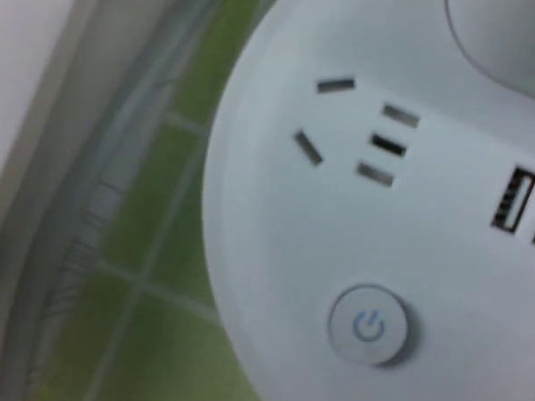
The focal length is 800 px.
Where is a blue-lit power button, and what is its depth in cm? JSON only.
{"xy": [367, 316], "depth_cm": 15.4}
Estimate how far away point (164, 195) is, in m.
0.189
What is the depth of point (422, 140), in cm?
15.6
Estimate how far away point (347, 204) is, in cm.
15.6
